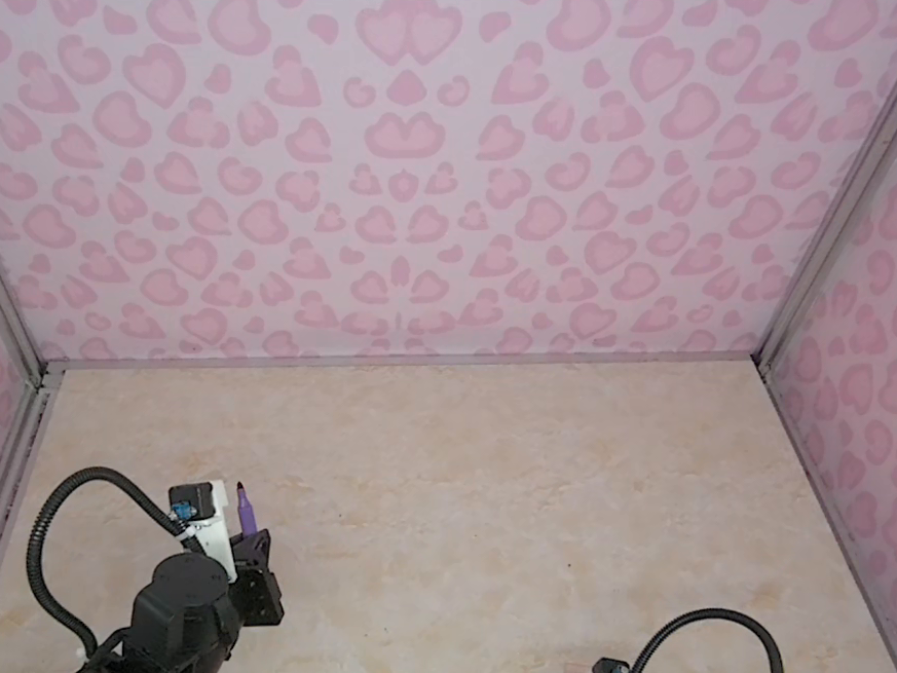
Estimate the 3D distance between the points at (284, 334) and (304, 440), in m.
0.197
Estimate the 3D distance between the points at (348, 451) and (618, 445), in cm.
39.4
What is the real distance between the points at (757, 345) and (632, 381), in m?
0.229
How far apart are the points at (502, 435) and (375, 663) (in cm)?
39.8
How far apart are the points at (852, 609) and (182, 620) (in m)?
0.859
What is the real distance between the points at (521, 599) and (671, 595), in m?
0.189
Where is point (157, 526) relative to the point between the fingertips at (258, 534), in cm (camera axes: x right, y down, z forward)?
-6.4, -2.7, -14.5
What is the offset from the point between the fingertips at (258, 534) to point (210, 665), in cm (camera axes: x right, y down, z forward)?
-1.7, 8.2, -16.3
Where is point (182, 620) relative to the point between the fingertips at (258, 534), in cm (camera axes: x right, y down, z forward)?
-2.5, 3.1, -22.3
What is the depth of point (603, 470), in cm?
109.6
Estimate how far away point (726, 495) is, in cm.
107.0
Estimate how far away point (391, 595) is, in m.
0.978
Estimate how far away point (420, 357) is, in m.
1.264
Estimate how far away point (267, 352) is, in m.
1.260
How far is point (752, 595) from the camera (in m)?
0.968
